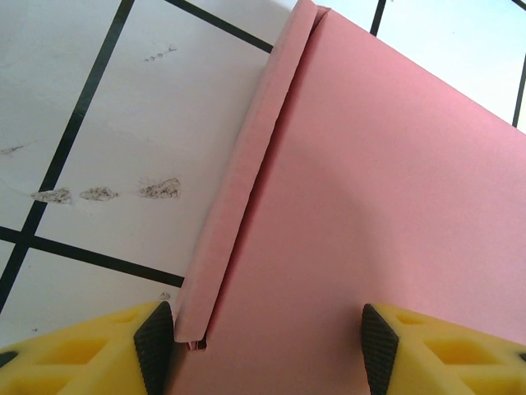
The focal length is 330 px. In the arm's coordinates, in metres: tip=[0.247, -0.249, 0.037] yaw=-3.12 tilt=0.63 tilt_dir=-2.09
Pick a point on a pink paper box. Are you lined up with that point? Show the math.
Pink paper box: pixel (375, 185)
Where the gripper would land if lowered straight down: (266, 317)
Gap right in the image ≈ 0.031 m
Gap up in the image ≈ 0.039 m
Image right, in the arm's axes = (cos(yaw), sin(yaw)) = (cos(-3.12), sin(-3.12)) = (-1.000, -0.022)
Image up, in the arm's axes = (-sin(yaw), cos(yaw)) = (0.022, -1.000)
Move = gap right · image right + gap up · image up = 0.031 · (-1.000, -0.022) + 0.039 · (0.022, -1.000) = (-0.030, -0.040) m
Goal = tip + move = (0.247, -0.249) + (-0.030, -0.040) = (0.217, -0.289) m
Length of the move = √((-0.030)² + (-0.040)²) = 0.050 m
Lined up (within 0.02 m)? 0.050 ≥ 0.02, so no
